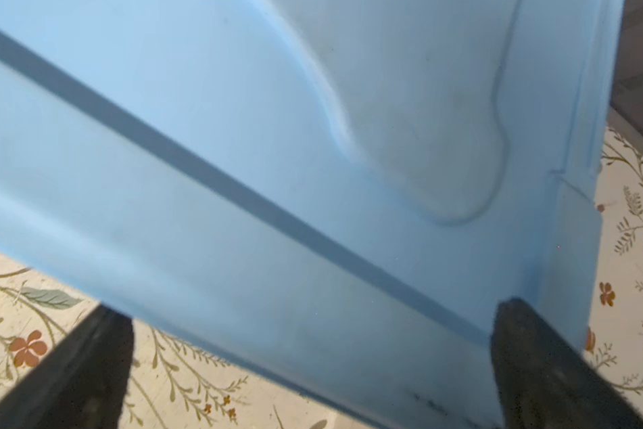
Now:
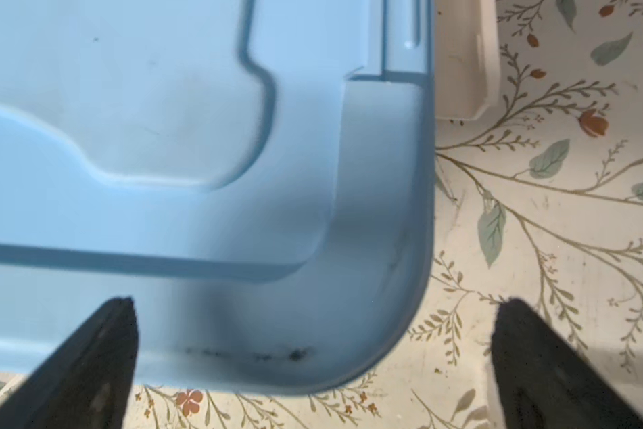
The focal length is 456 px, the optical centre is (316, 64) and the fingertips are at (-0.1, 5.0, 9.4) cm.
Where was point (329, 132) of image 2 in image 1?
[535, 221]
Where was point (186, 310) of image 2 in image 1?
[418, 348]
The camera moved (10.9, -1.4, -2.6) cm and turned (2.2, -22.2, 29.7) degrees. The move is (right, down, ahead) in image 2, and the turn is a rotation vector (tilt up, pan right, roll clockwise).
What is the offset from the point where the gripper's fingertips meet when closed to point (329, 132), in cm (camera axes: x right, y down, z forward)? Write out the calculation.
Same point in image 1: (535, 221)
Lens distortion: small
With the camera's turn undone = (535, 221) rotated by (-2.2, 22.2, -29.7) degrees = (903, 66)
Shift in x = 903 - 329 = 574 px
Pixels from centre = 903 - 316 = 587 px
Depth = (focal length · move right - pixels from centre · move ahead) / shift = (456 · 10.9 - 587 · (-2.6)) / 574 = (4970.4 - (-1526.2)) / 574 = 6496.6 / 574 = 11.3 cm
Right of the camera = (x - centre x) · depth / focal length = (329 - 316) · 11.3 / 456 = 0.3 cm
Down from the camera = (y - centre y) · depth / focal length = (132 - 64) · 11.3 / 456 = 1.7 cm
Offset = (right, down, depth) - fingertips = (0.3, 1.7, 11.3) - (-0.1, 5.0, 9.4) = (0.4, -3.3, 1.9) cm
Between the fingers? no
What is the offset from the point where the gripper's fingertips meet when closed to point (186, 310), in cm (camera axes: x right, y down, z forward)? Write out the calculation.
Same point in image 1: (418, 348)
Lens distortion: small
With the camera's turn undone = (418, 348) rotated by (-2.2, 22.2, -29.7) degrees = (819, 285)
Shift in x = 819 - 186 = 633 px
Pixels from centre = 819 - 316 = 503 px
Depth = (focal length · move right - pixels from centre · move ahead) / shift = (456 · 10.9 - 503 · (-2.6)) / 633 = (4970.4 - (-1307.8)) / 633 = 6278.2 / 633 = 9.9 cm
Right of the camera ≈ -2.8 cm
Down from the camera ≈ 5.0 cm
Offset = (right, down, depth) - fingertips = (-2.8, 5.0, 9.9) - (-0.1, 5.0, 9.4) = (-2.7, 0.0, 0.5) cm
Between the fingers? maybe
